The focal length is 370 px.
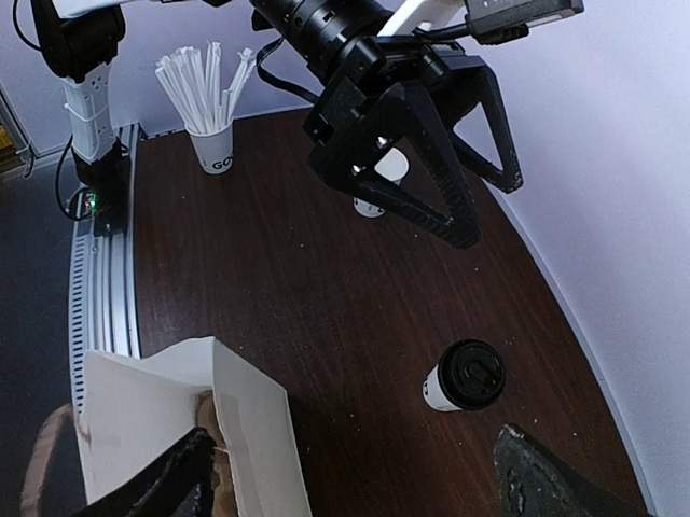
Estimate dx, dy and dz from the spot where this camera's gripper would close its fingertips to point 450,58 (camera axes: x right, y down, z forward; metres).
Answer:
(0.051, -0.159, 0.077)

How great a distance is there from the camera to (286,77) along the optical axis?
75.7 centimetres

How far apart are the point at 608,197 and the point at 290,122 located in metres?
0.647

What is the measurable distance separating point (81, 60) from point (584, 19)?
0.707 metres

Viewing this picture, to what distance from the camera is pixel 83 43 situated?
0.278m

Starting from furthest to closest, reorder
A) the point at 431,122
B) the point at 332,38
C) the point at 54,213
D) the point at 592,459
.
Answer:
the point at 54,213, the point at 592,459, the point at 332,38, the point at 431,122

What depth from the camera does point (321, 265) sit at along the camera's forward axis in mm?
585

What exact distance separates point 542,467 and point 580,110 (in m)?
0.619

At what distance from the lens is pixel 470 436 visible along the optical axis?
467mm

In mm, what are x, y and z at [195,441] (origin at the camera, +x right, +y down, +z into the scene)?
(-40, 48, 80)

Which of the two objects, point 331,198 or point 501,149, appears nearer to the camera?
point 501,149

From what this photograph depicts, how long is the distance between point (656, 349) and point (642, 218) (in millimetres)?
215

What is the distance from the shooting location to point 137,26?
0.531 m

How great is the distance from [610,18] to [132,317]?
86.8 centimetres

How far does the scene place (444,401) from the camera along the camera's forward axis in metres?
0.418

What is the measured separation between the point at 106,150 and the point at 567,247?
32.36 inches

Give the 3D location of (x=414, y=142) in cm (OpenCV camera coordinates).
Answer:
(2.6, -4.7, 14.4)

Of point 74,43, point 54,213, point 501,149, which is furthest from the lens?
point 54,213

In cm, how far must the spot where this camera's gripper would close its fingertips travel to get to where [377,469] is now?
41.2

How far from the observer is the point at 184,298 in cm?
52.3

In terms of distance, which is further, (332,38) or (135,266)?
(135,266)

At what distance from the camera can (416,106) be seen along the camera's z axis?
0.136m

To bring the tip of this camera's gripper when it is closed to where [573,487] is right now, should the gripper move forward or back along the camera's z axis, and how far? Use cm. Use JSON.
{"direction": "back", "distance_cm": 3.6}

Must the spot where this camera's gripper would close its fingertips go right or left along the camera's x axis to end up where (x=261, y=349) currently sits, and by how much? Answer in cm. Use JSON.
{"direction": "left", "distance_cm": 12.8}

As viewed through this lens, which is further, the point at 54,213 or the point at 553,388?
the point at 54,213

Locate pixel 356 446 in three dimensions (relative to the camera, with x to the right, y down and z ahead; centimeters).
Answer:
(0.8, 25.5, 44.6)

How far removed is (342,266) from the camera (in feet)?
1.935
